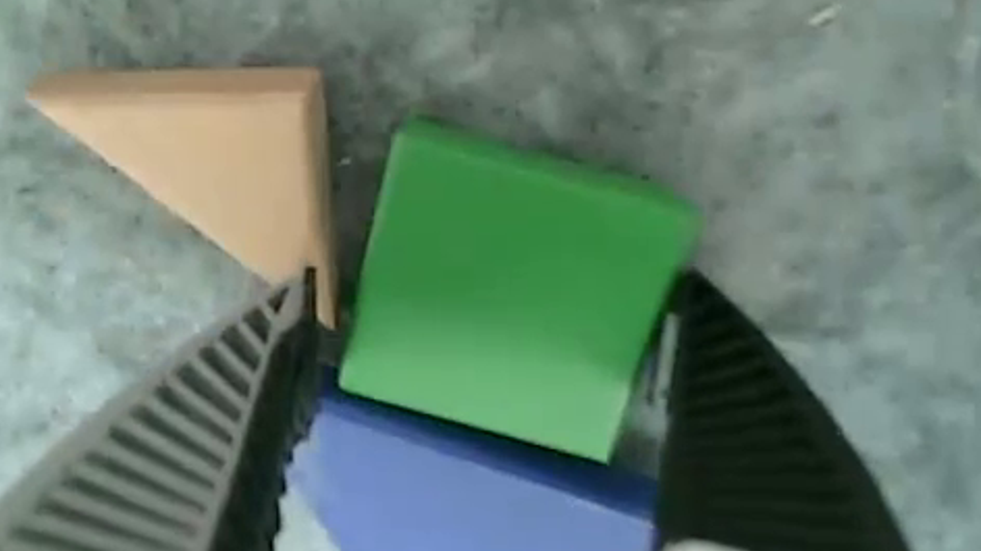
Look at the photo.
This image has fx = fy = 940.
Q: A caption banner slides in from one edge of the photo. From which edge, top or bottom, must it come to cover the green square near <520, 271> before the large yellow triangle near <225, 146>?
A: Bottom
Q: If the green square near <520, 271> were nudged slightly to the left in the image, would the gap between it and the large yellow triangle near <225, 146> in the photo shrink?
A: Yes
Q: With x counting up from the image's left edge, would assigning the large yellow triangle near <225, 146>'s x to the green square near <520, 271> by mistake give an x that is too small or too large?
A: Too small
